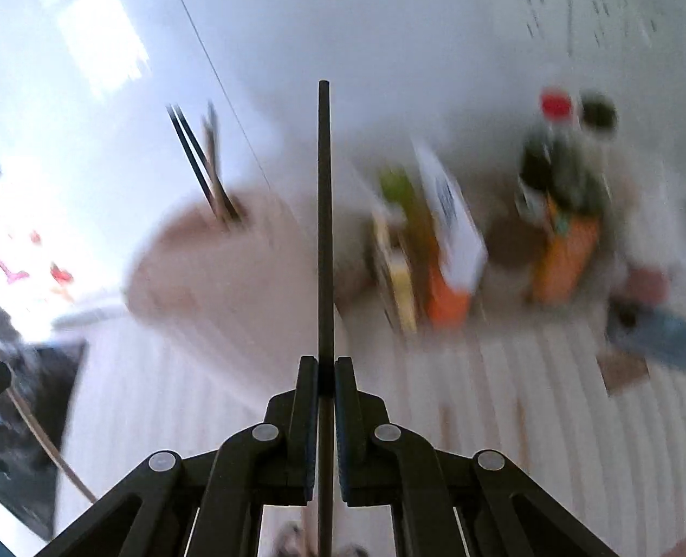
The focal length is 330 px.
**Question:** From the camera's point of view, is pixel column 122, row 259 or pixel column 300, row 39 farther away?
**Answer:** Pixel column 122, row 259

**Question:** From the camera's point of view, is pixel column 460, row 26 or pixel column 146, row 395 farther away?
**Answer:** Pixel column 146, row 395

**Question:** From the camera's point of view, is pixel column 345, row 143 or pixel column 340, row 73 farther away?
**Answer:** Pixel column 345, row 143

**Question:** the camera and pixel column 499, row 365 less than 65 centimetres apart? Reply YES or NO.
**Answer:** YES

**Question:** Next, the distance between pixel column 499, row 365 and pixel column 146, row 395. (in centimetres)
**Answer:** 40.5 centimetres

